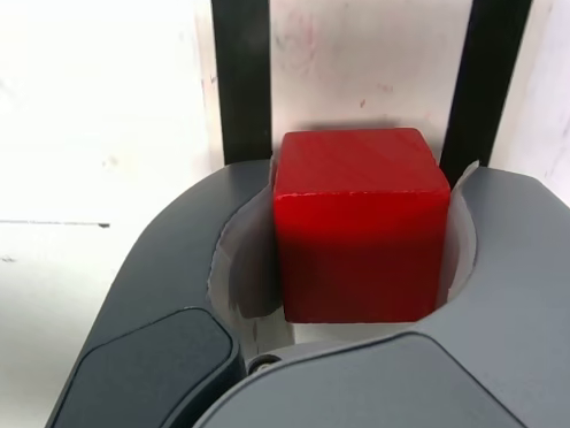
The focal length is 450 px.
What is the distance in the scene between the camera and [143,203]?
0.18 m

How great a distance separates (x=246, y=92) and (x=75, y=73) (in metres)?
0.06

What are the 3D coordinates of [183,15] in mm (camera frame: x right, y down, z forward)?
(-32, -62, 139)

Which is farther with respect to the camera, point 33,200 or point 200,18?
point 33,200

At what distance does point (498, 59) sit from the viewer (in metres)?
0.14

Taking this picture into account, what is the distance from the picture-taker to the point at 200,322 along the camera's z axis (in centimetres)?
7.4

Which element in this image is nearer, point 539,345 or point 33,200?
point 539,345

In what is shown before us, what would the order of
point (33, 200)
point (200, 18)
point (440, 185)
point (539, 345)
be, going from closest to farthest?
point (539, 345) < point (440, 185) < point (200, 18) < point (33, 200)

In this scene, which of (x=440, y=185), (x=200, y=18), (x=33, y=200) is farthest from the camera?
(x=33, y=200)

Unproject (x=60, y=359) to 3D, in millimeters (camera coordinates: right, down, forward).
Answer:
(-118, 77, 235)

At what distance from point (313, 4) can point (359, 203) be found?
2.74 inches

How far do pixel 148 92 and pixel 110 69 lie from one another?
0.01 metres

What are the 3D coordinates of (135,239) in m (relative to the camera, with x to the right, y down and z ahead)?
(-0.064, 0.011, 0.190)

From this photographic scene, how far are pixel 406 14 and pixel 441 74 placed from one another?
0.076 feet

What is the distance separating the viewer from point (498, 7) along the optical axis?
135mm

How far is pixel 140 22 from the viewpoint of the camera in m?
0.14

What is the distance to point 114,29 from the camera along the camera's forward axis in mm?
142

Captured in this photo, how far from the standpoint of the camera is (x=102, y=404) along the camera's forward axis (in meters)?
0.06

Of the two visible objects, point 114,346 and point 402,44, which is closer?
point 114,346

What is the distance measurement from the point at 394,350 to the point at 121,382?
4.0 centimetres

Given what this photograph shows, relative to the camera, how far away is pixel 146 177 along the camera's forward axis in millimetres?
172

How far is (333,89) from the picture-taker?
151mm

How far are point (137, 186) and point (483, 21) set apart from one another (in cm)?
13.4
